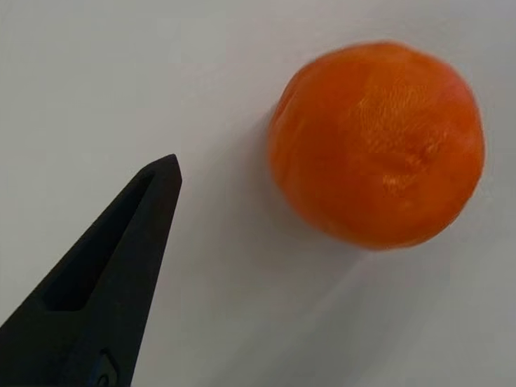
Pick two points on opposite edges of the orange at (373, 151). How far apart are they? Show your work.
Actual size ≈ 6.4 cm
Edge pixels: (335, 237), (419, 51)
Size in pixels = √((419 - 335)² + (237 - 51)²) = 204 px
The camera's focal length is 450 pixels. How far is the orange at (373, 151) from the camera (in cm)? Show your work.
Depth = focal length · actual size / size in pixels = 450 · 6.4 / 204 = 14.1 cm
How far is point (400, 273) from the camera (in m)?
0.216
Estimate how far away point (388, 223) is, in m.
0.138
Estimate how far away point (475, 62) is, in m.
0.219
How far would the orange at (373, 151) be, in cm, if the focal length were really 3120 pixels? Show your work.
Depth = focal length · actual size / size in pixels = 3120 · 6.4 / 204 = 97.9 cm
